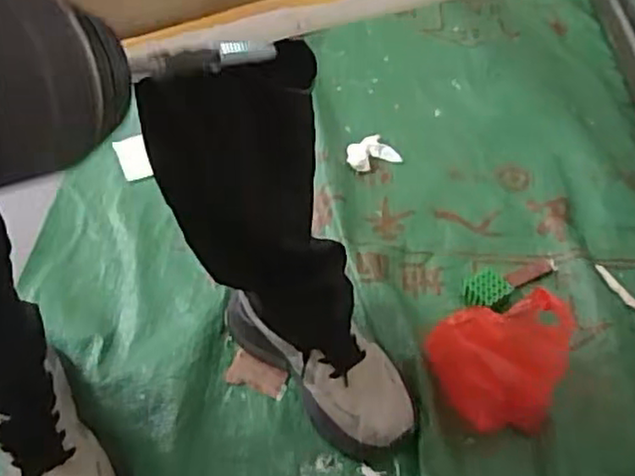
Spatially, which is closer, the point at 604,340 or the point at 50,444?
the point at 50,444

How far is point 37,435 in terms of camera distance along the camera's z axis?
667mm

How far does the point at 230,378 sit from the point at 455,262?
346 mm

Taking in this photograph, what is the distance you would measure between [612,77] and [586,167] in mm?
276

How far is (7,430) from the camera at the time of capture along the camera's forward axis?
2.156 feet

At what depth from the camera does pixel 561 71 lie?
1.25m

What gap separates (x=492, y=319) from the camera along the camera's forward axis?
0.72 meters

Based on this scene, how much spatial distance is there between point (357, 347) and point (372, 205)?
30.0 centimetres

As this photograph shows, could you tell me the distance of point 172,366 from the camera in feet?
2.62

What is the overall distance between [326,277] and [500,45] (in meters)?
0.78

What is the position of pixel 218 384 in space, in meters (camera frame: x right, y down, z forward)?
(-0.118, 0.174, 0.799)

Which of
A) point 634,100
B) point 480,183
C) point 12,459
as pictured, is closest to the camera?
point 12,459

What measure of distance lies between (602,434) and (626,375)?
86 millimetres

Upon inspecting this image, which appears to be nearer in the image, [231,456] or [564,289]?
[231,456]

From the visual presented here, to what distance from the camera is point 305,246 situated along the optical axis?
70.8 cm

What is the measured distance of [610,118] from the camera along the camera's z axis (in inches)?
45.43

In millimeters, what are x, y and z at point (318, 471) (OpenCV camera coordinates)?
(1, 254, 729)

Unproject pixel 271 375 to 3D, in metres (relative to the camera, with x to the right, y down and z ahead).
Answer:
(-0.056, 0.166, 0.808)

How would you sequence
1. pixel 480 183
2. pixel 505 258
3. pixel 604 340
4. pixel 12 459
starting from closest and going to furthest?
pixel 12 459, pixel 604 340, pixel 505 258, pixel 480 183

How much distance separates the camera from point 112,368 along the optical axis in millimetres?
802

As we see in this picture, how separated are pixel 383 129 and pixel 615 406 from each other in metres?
0.56

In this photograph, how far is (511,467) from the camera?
73.2 centimetres

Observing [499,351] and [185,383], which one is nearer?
[499,351]
